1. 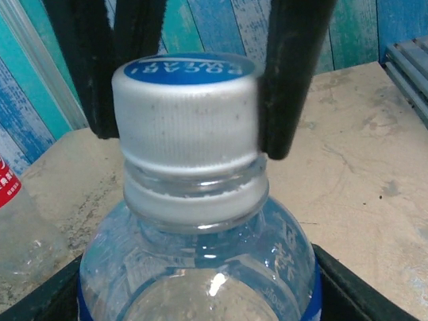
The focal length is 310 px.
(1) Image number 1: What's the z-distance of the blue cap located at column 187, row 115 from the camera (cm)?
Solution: About 4.8 cm
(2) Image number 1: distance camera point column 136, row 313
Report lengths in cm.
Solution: About 6.3 cm
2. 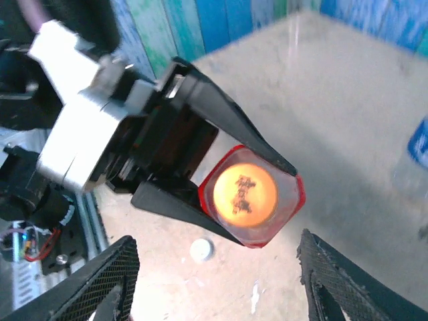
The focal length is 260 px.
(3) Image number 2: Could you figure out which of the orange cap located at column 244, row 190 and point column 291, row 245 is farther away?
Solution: Point column 291, row 245
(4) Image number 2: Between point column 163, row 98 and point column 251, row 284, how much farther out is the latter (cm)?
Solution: About 17.3 cm
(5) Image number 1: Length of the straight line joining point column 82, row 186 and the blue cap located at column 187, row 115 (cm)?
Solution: About 50.3 cm
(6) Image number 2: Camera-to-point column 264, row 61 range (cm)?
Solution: About 62.7 cm
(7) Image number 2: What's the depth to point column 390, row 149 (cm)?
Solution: About 42.5 cm
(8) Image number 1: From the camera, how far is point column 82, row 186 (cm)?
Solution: About 50.1 cm
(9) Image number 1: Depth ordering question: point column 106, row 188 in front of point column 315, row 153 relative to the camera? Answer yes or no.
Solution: No
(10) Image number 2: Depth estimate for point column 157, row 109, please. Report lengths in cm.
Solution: About 16.8 cm
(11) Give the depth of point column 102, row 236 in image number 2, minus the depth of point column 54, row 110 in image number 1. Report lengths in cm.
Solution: -33.6 cm
